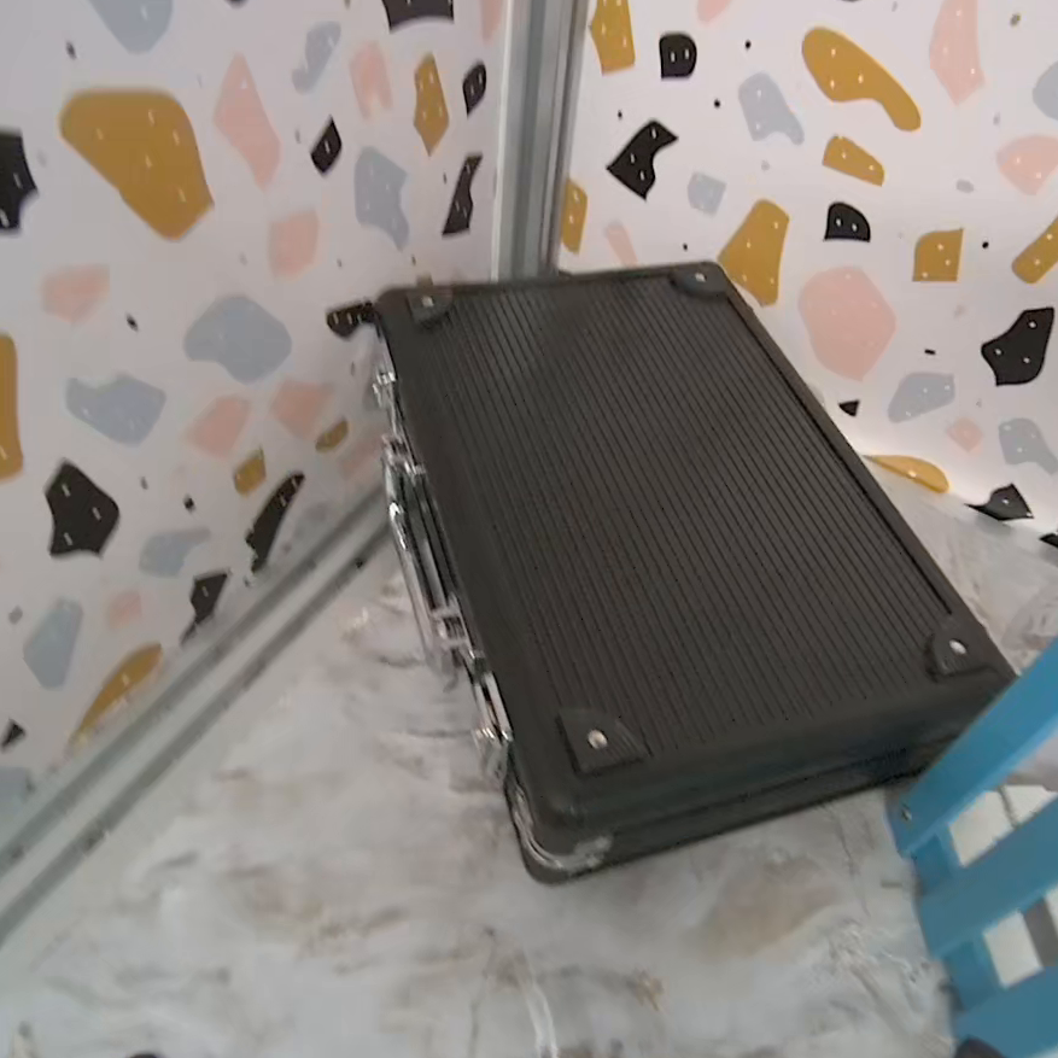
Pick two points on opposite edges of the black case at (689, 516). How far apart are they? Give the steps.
Actual size ≈ 21.7 cm
Edges: (417, 618), (857, 454)
Apparent size = √((857 - 417)² + (618 - 454)²) = 470 px
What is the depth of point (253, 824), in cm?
31.1
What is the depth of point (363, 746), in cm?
33.6
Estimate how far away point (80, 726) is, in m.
0.38
